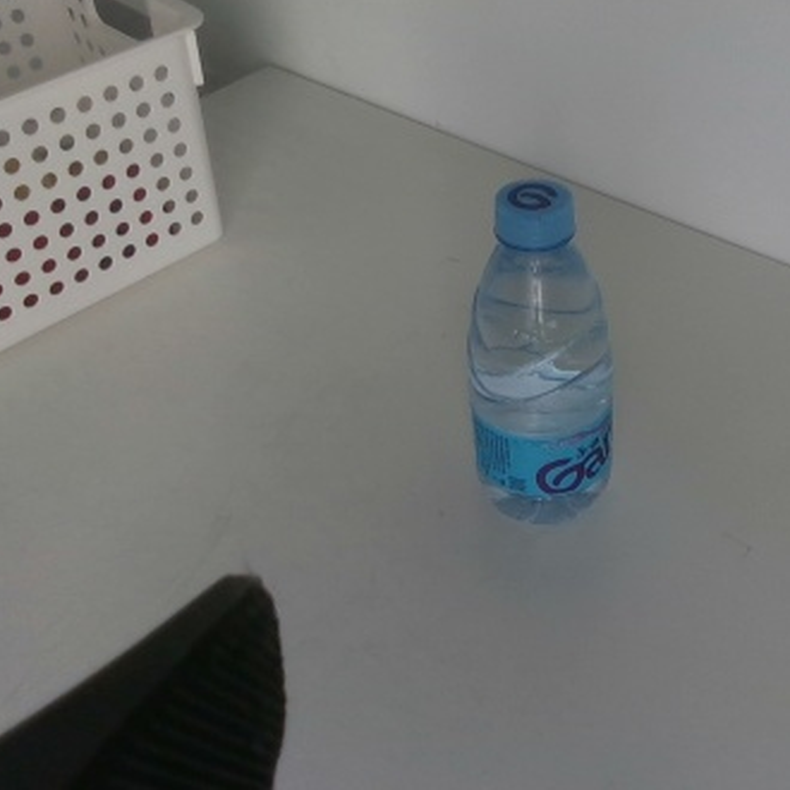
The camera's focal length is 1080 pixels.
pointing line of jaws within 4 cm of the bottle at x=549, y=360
No

